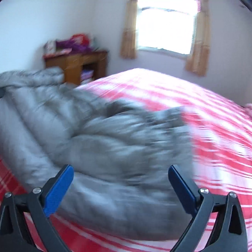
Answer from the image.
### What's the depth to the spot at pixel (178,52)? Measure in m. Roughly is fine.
1.73 m from the camera.

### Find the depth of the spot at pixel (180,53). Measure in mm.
I'd say 1683 mm.

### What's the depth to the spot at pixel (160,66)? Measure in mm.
Estimated at 1919 mm.

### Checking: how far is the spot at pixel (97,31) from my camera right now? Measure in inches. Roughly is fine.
About 75 in from the camera.

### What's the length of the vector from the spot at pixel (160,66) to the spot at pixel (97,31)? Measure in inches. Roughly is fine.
roughly 59 in

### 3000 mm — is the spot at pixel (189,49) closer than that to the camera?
yes

